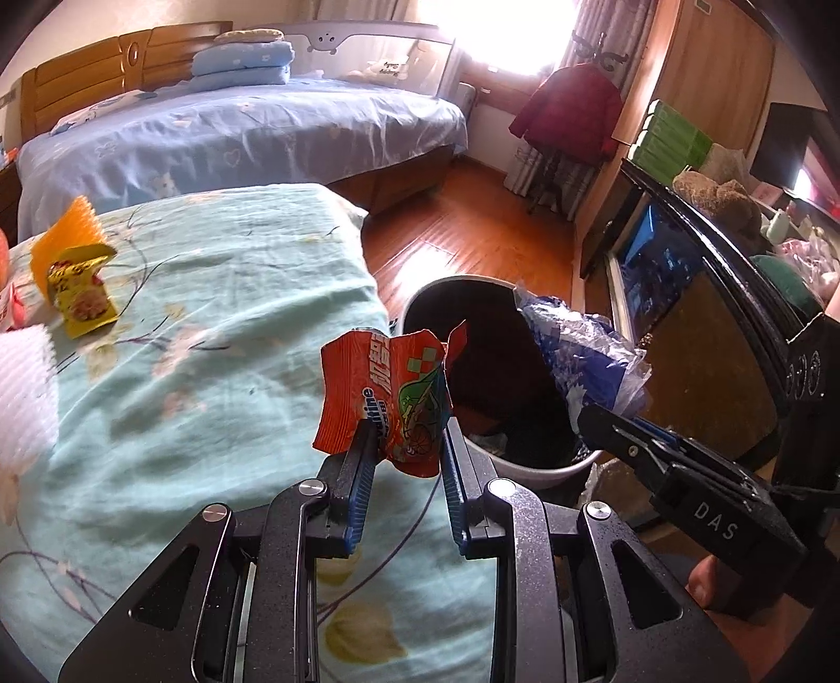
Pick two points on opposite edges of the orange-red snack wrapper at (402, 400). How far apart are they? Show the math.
Real span ≈ 4.4 cm
Edge pixels: (326, 394), (450, 405)
Span in the image = √((450 − 326)² + (405 − 394)²) = 124 px
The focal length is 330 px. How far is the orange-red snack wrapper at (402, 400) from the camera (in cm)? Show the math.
Depth = focal length × real span / span in the image = 330 × 4.4 / 124 = 11.7 cm
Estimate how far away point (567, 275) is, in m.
1.408
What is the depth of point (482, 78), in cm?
176.5
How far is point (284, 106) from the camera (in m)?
0.536
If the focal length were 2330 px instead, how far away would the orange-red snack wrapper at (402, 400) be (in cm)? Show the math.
Depth = focal length × real span / span in the image = 2330 × 4.4 / 124 = 82.7 cm
